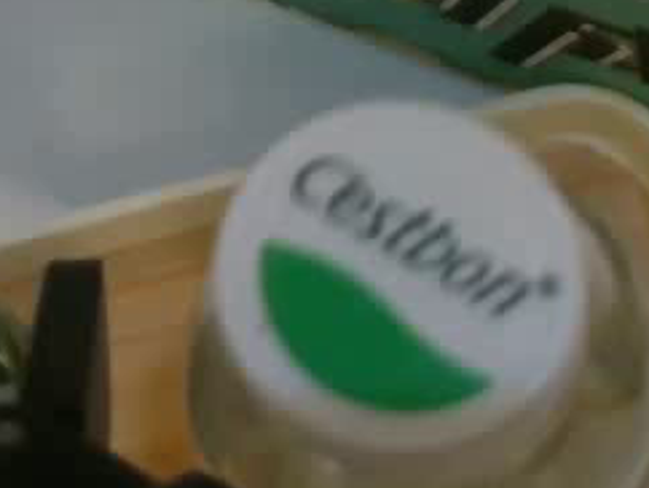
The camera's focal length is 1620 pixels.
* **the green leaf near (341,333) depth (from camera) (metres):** 0.138
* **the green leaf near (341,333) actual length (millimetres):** 19
